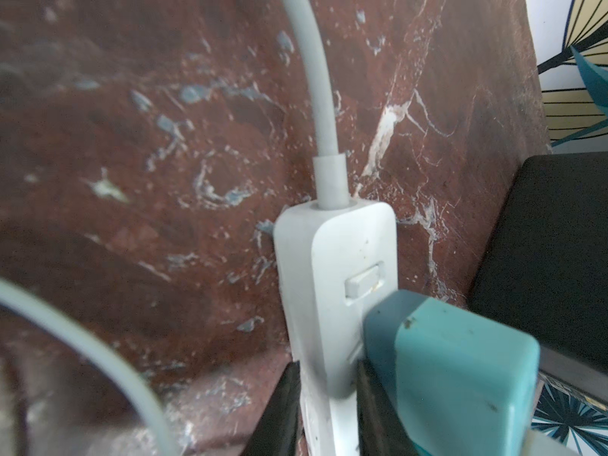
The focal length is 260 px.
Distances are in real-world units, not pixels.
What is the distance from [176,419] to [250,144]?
0.294ft

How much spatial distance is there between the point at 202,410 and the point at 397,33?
6.43 inches

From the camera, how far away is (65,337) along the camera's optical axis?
0.233ft

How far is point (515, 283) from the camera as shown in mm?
172

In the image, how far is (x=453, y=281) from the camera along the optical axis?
0.180 metres

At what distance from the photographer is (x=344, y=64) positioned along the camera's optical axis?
3.92 inches

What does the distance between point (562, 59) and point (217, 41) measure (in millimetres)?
317

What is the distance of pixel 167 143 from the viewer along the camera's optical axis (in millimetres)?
74

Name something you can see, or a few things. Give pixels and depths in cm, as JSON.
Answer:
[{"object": "white power strip", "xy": [329, 276], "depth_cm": 7.8}]

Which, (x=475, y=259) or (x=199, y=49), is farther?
(x=475, y=259)

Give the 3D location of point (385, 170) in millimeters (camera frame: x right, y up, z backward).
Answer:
(40, 26, -122)

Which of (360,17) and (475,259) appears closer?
(360,17)

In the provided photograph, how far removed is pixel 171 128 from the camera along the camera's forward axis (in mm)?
75

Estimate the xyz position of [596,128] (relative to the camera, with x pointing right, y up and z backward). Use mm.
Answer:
(322, 103, -252)

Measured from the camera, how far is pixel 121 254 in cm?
7.4

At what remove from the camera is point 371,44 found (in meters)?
0.105

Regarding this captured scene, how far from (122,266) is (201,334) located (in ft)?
0.104

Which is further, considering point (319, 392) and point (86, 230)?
point (319, 392)
